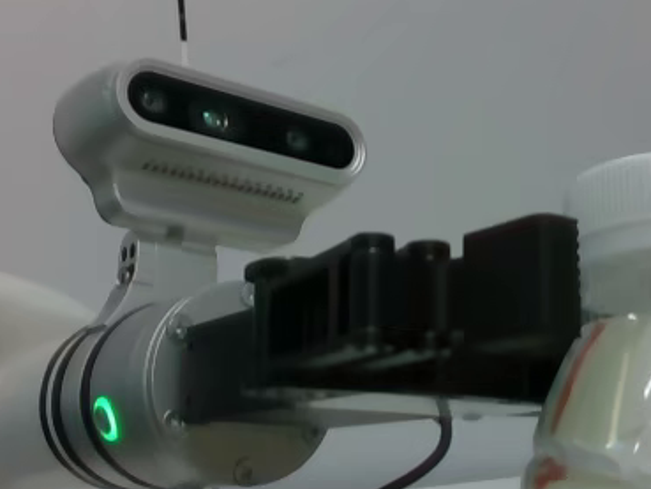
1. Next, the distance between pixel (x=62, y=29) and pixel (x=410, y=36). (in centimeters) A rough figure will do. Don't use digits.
twenty-four centimetres
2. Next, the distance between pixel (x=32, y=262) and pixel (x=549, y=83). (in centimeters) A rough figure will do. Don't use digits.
thirty-nine centimetres
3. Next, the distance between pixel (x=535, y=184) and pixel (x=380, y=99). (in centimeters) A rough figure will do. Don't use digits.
thirteen centimetres
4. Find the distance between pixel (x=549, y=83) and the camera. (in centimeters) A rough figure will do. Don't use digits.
seventy-nine centimetres
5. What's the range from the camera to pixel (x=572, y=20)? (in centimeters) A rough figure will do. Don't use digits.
seventy-nine centimetres
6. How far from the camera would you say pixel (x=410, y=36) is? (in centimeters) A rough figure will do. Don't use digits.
seventy-eight centimetres
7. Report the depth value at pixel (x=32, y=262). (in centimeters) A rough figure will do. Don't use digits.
seventy-six centimetres
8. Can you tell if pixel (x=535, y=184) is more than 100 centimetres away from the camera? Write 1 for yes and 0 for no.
0
